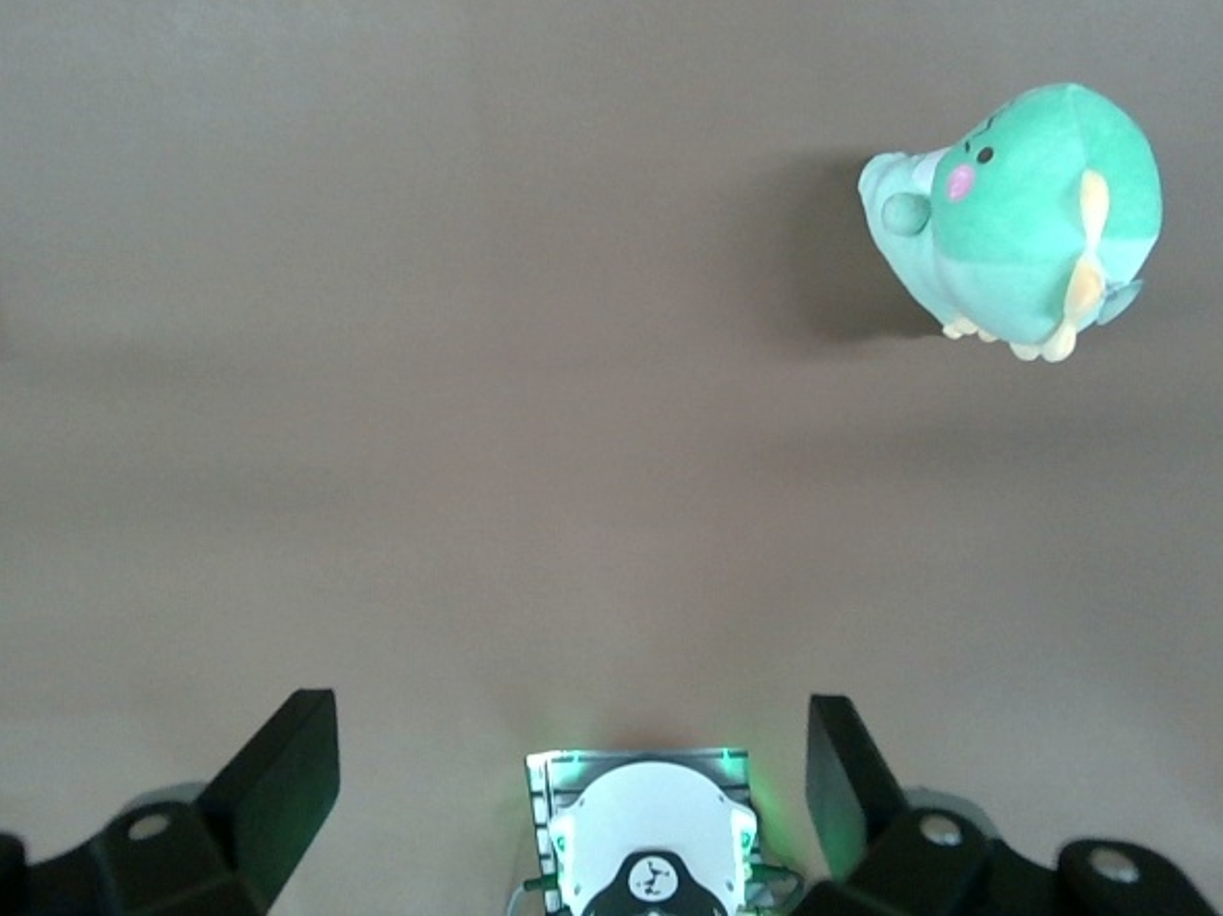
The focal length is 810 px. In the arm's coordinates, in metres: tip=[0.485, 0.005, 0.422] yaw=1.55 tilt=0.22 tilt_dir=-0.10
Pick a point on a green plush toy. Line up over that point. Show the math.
Green plush toy: at (1016, 231)
Spot straight below the gripper: (621, 305)
Offset right in the picture ≈ 0.191 m
Offset up in the picture ≈ 0.069 m
Picture right, in the arm's axes = (cos(yaw), sin(yaw)) = (cos(1.55), sin(1.55)) = (0.021, 1.000)
Picture up, in the arm's axes = (-sin(yaw), cos(yaw)) = (-1.000, 0.021)
Move = offset right × picture right + offset up × picture up = 0.191 × (0.021, 1.000) + 0.069 × (-1.000, 0.021) = (-0.065, 0.192) m
Goal = tip + move = (0.485, 0.005) + (-0.065, 0.192) = (0.420, 0.197) m
Length of the move = √((-0.065)² + 0.192²) = 0.203 m
Lined up before moving (within 0.02 m)? 0.203 ≥ 0.02, so no
